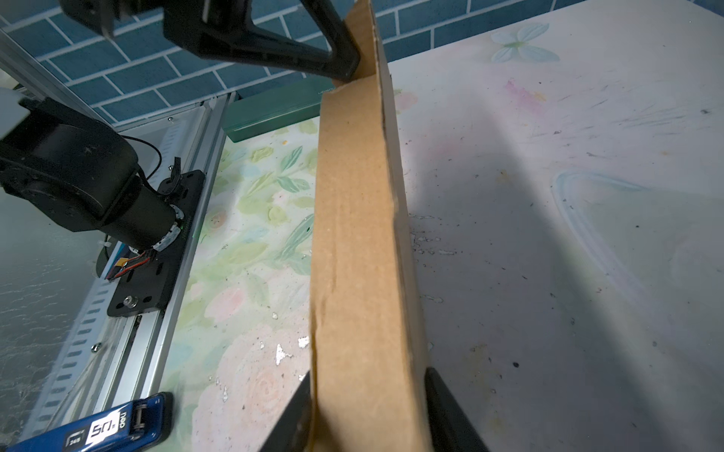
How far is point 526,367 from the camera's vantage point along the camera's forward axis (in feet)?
0.622

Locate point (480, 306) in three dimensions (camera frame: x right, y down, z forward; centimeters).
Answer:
(9.5, 5.6, 21.7)

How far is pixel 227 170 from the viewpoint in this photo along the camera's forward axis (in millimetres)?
387

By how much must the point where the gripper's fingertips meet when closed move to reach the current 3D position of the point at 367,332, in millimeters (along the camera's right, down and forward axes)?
(1, -23, -17)

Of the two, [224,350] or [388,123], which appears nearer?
[388,123]

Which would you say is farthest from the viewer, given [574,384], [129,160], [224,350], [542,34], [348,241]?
[542,34]

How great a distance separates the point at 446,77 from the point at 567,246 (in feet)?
0.948

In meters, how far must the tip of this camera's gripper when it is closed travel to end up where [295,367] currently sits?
0.155

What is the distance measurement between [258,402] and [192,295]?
5.65 inches

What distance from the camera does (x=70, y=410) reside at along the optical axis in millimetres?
247

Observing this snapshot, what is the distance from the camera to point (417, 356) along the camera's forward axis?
77 mm

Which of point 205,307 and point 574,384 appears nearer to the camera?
point 574,384

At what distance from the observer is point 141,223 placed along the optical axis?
289mm

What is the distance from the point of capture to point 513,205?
0.843ft

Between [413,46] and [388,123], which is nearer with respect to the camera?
[388,123]

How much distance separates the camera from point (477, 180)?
11.09 inches

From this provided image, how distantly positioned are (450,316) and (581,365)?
0.093 m

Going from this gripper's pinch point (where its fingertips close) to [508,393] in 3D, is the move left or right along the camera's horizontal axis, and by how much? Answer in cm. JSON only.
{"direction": "right", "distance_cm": 10.2}

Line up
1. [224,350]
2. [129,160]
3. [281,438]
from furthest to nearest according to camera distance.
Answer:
[129,160] > [224,350] > [281,438]

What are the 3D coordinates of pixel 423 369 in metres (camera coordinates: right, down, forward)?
(0.019, 0.043, 0.089)

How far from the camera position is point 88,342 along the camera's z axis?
0.930ft

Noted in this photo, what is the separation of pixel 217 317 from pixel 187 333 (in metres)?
0.034

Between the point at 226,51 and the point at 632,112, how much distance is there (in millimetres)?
399

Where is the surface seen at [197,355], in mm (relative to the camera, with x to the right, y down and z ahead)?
(-168, 109, 250)

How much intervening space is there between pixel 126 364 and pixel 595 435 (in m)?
0.409

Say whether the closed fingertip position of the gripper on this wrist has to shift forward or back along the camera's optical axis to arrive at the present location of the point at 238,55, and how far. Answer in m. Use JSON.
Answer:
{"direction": "forward", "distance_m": 0.033}

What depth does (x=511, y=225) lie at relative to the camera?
0.247 m
